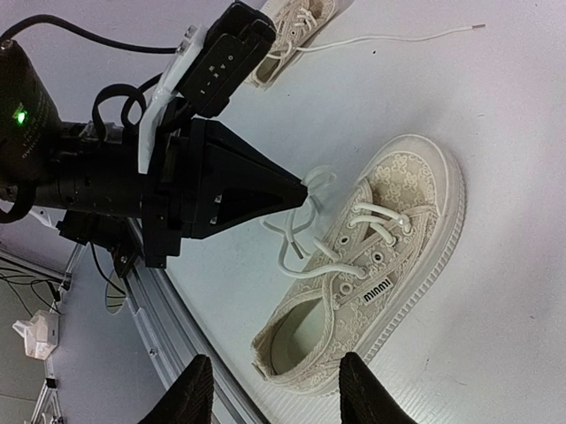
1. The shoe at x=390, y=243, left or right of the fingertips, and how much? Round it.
0.08 m right
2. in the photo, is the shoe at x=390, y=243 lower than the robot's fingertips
no
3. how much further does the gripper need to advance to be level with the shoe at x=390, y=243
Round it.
~0.11 m
